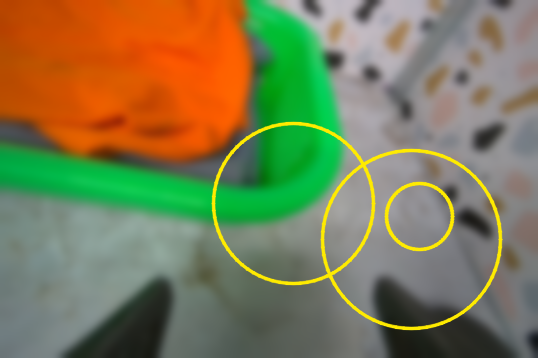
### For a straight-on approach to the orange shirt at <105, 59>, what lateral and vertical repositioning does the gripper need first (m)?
0.132 meters to the left, 0.083 meters up

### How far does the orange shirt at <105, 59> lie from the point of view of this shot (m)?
0.165 meters

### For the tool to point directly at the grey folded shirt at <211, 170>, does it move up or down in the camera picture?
up

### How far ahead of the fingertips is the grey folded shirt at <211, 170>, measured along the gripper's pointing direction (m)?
0.059 meters

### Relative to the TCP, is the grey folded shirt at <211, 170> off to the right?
no

